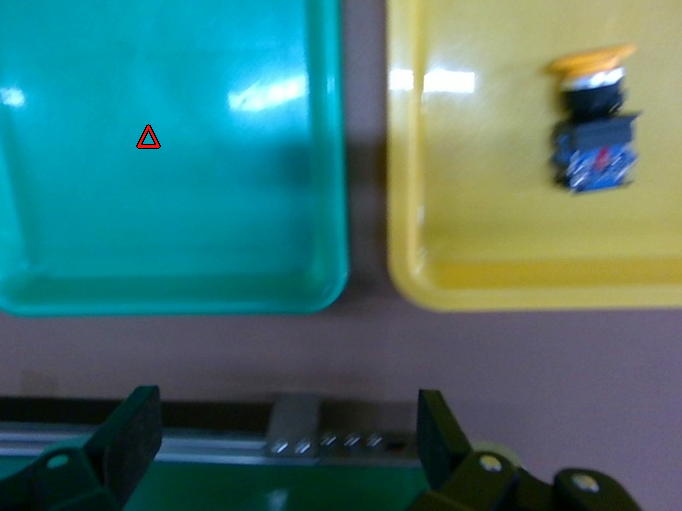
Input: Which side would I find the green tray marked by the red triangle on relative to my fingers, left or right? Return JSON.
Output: {"answer": "left"}
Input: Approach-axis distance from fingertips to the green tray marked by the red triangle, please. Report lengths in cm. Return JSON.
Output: {"answer_cm": 13.8}
